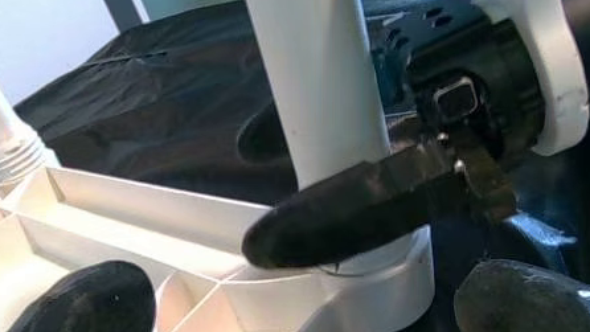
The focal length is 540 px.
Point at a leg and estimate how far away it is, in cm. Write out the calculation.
Pixel: (303, 45)
Opposite edges: (261, 51), (364, 22)
Apparent span = √((364 - 261)² + (51 - 22)²) = 107 px
Physical span ≈ 3.3 cm
Depth = focal length · physical span / apparent span = 540 · 3.3 / 107 = 16.7 cm
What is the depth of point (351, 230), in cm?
16.0
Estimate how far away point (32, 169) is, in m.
0.402
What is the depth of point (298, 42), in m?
0.162
